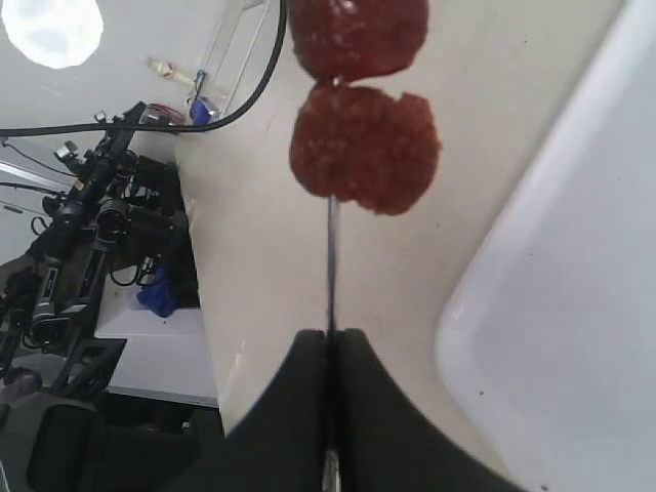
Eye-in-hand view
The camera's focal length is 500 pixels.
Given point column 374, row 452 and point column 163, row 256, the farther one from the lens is point column 163, row 256.
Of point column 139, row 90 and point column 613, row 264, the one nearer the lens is point column 613, row 264.
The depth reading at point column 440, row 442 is 7.3 centimeters.
